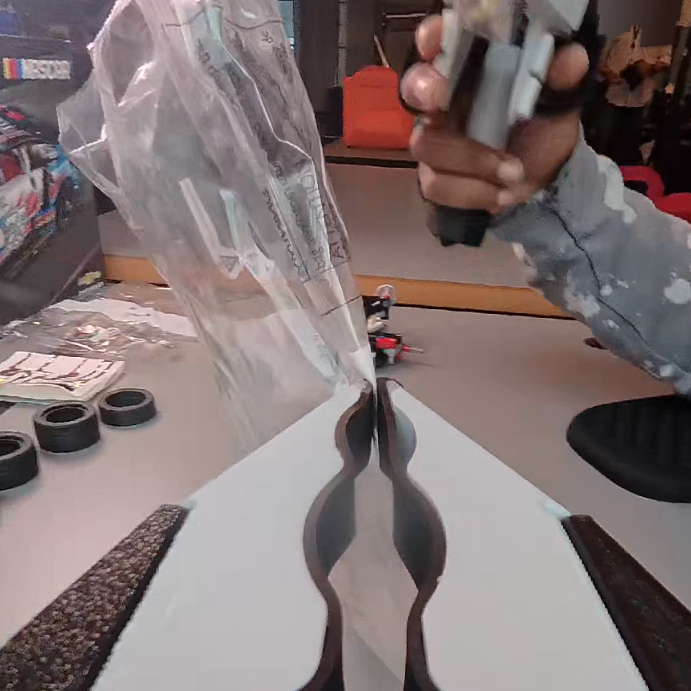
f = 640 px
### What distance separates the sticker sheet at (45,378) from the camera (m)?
0.566

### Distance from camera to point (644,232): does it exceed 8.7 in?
Yes.

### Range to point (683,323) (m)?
0.452

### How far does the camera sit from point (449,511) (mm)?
93

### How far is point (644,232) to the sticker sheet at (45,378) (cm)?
48.4

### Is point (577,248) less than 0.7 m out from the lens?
Yes.

